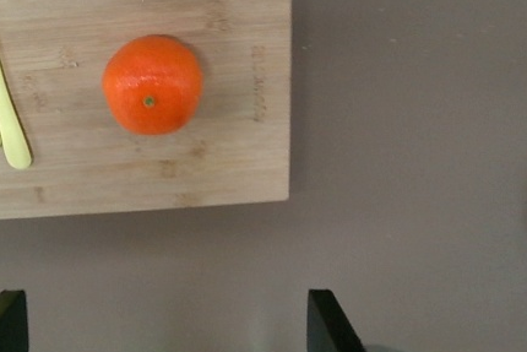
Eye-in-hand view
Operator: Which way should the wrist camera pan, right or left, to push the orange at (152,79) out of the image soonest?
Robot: right
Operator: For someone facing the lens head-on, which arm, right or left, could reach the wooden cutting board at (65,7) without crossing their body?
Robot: right
